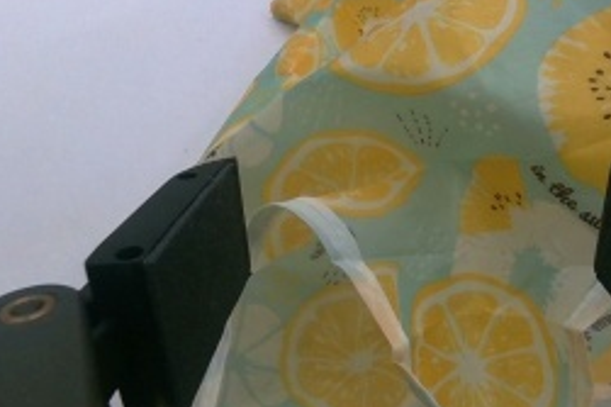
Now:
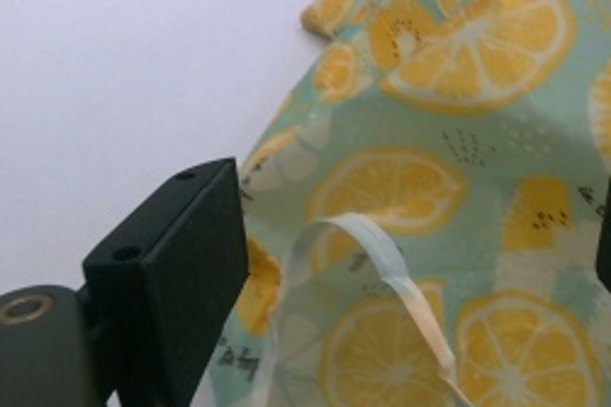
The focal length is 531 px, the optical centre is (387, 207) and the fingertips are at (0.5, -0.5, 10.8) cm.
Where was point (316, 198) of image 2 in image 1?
[272, 183]
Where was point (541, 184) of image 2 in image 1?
[497, 164]
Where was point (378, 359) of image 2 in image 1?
[340, 347]
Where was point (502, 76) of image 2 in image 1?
[452, 54]
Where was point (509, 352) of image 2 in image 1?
[469, 336]
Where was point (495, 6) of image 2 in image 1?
out of view
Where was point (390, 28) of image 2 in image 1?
[356, 14]
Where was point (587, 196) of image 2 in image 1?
[540, 174]
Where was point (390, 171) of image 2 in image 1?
[347, 155]
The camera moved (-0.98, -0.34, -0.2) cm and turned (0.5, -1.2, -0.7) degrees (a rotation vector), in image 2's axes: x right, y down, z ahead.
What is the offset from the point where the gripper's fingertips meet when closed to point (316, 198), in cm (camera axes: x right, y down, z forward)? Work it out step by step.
In image 1: (272, 183)
Lens distortion: small
Without the rotation = (272, 183) rotated by (-0.5, 1.2, 0.7) degrees = (284, 186)
Parallax in x = 284 - 316 = -32 px
Pixels from centre = 284 - 387 = -103 px
Depth = (focal length * move right - pixels from centre * move ahead) / parallax = (531 * (-0.98) - (-103) * (-0.2)) / (-32) = (-520.38 - 20.6) / (-32) = -540.98 / (-32) = 16.9 cm
Right of the camera = (x - centre x) * depth / focal length = (316 - 387) * 16.9 / 531 = -2.3 cm
Down from the camera = (y - centre y) * depth / focal length = (198 - 207) * 16.9 / 531 = -0.3 cm
From the fingertips = (right, down, depth) - fingertips = (-2.3, -0.3, 16.9) - (0.5, -0.5, 10.8) = (-2.8, 0.2, 6.1) cm
Is that point where the fingertips would close? no
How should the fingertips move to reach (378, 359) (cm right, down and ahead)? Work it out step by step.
In image 1: (340, 347)
Lens distortion: small
Without the rotation = (340, 347) rotated by (-0.5, 1.2, 0.7) degrees = (349, 351)
Parallax in x = 349 - 378 = -29 px
Pixels from centre = 349 - 387 = -38 px
Depth = (focal length * move right - pixels from centre * move ahead) / parallax = (531 * (-0.98) - (-38) * (-0.2)) / (-29) = (-520.38 - 7.6) / (-29) = -527.98 / (-29) = 18.2 cm
Right of the camera = (x - centre x) * depth / focal length = (378 - 387) * 18.2 / 531 = -0.3 cm
Down from the camera = (y - centre y) * depth / focal length = (359 - 207) * 18.2 / 531 = 5.2 cm
From the fingertips = (right, down, depth) - fingertips = (-0.3, 5.2, 18.2) - (0.5, -0.5, 10.8) = (-0.8, 5.7, 7.4) cm
Is that point where the fingertips would close? no
